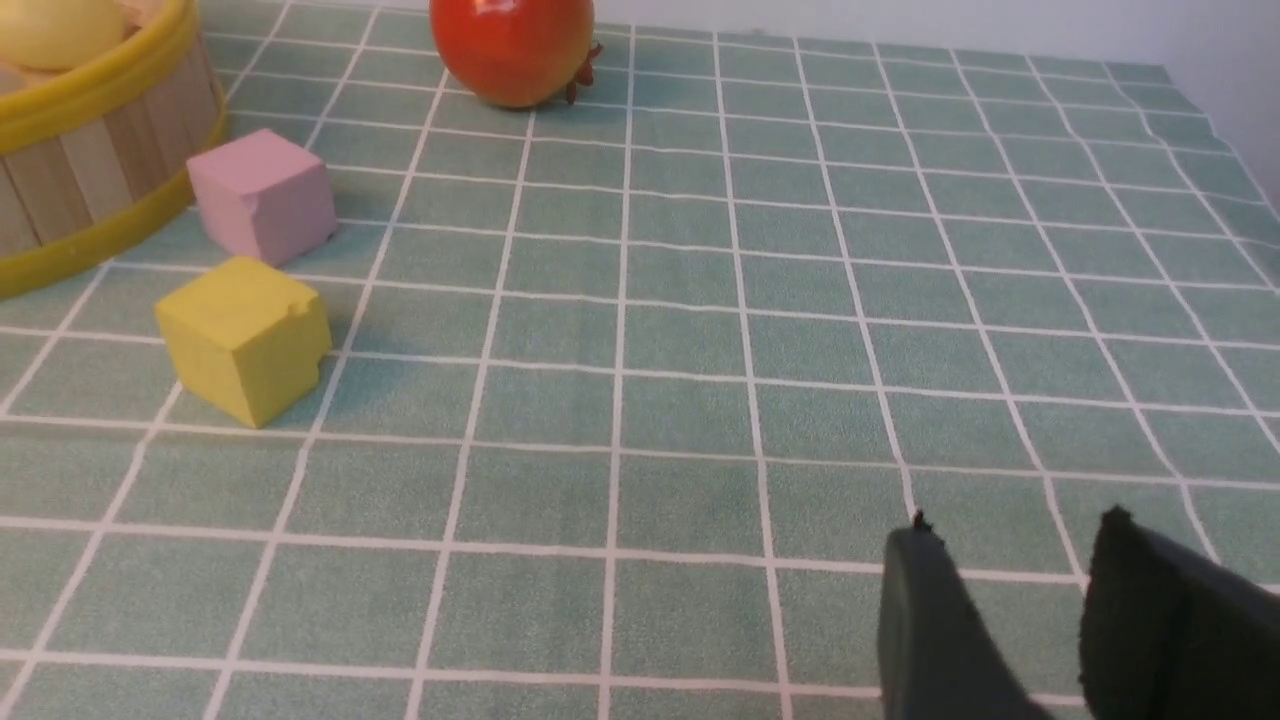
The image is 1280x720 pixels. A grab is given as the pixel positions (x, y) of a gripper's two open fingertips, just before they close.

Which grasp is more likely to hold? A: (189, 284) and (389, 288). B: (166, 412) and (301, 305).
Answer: B

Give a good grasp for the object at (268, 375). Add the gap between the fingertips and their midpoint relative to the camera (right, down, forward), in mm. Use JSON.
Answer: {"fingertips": [[147, 357], [364, 368]], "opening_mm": 68, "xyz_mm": [-131, -4, 297]}

